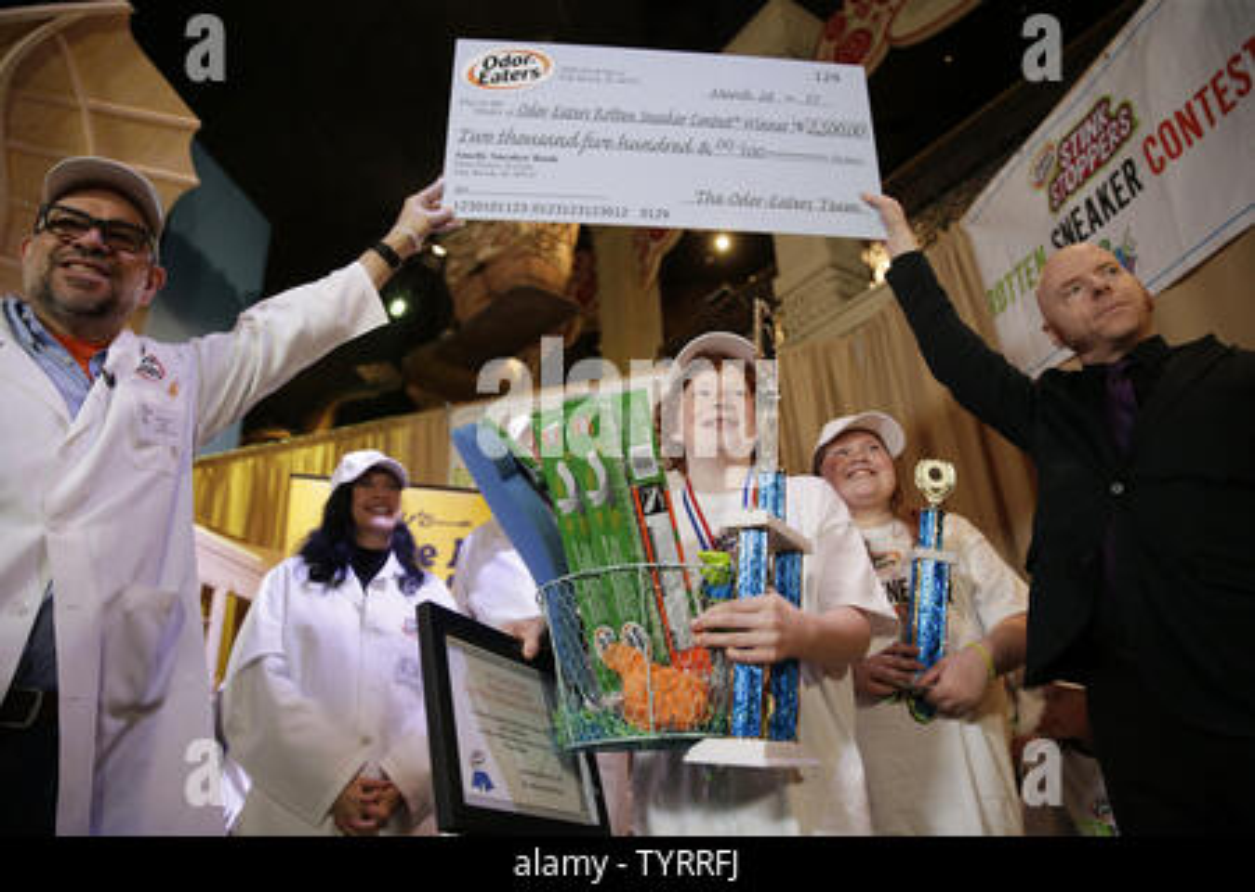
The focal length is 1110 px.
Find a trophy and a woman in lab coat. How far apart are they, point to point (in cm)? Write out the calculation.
Trophy: pixel (930, 575), depth ≈ 167.4 cm
Woman in lab coat: pixel (336, 673), depth ≈ 226.6 cm
Difference in the image plane ≈ 108.4 cm
Depth difference = 226.6 - 167.4 = 59.2 cm
Total distance = √(difference in the image plane² + depth difference²) = √(108.4² + 59.2²) = 123.5 cm
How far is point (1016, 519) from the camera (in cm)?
255.7
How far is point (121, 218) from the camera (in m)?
1.67
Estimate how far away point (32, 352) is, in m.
1.58
